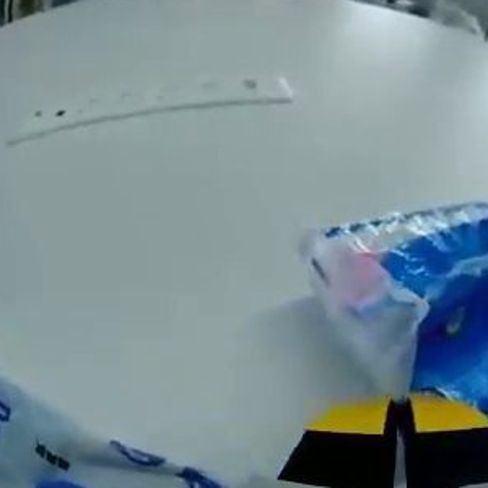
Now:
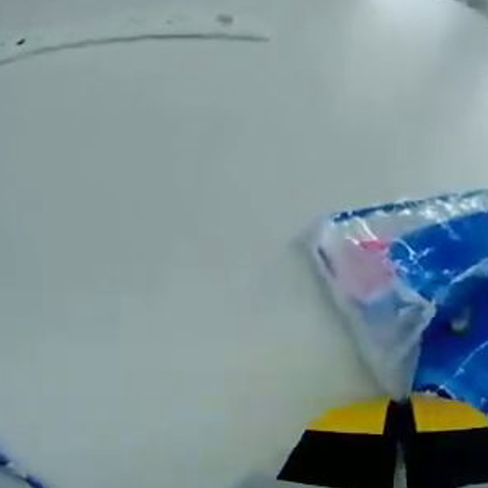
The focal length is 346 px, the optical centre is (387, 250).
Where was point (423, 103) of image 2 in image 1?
[425, 137]
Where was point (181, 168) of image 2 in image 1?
[254, 216]
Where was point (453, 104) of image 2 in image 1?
[449, 134]
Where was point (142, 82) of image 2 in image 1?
[194, 144]
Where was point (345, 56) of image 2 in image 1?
[354, 102]
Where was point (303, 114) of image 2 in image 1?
[335, 162]
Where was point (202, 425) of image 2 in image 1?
[312, 399]
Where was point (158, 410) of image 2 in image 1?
[277, 394]
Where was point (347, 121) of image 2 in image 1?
[369, 163]
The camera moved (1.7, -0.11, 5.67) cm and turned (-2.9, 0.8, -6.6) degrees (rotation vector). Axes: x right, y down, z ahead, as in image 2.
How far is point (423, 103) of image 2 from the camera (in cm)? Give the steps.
Same point in image 1: (425, 137)
Lens distortion: too large to triangulate
Depth ≈ 27.5 cm
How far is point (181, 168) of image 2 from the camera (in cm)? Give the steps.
Same point in image 1: (254, 216)
Lens distortion: too large to triangulate
Depth ≈ 13.8 cm
